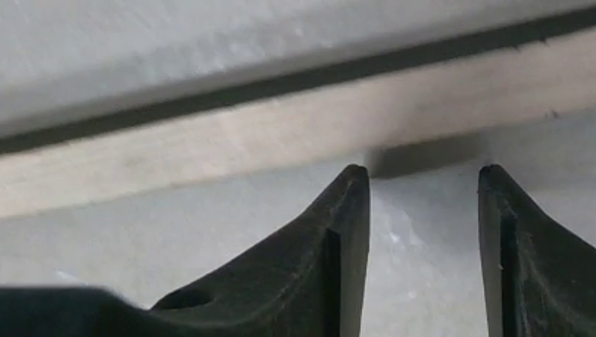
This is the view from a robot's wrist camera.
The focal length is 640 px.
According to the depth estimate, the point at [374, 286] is 0.169 m from the camera.
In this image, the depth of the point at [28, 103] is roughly 0.177 m.
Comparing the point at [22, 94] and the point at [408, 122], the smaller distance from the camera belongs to the point at [408, 122].
